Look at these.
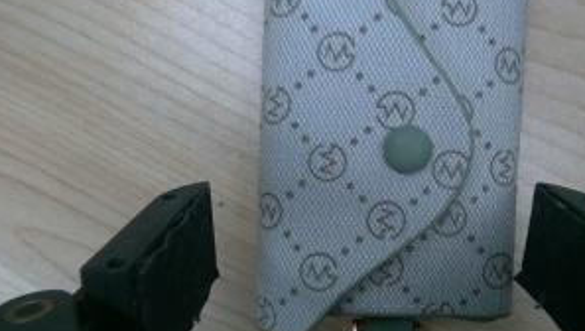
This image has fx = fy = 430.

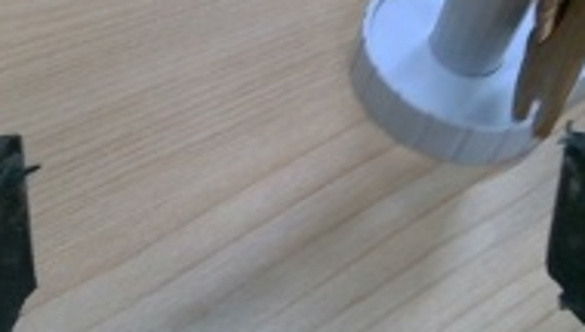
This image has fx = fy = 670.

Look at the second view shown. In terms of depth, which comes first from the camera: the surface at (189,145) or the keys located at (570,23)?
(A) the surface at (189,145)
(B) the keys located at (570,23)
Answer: B
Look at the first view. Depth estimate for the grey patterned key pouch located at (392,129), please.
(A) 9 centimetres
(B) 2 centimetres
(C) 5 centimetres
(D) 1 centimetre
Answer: A
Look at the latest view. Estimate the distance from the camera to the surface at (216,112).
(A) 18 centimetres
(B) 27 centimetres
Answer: A
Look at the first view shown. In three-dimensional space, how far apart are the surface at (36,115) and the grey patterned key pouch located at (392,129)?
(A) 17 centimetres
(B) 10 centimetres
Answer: B
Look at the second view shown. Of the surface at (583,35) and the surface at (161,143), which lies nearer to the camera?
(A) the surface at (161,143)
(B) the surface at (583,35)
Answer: B
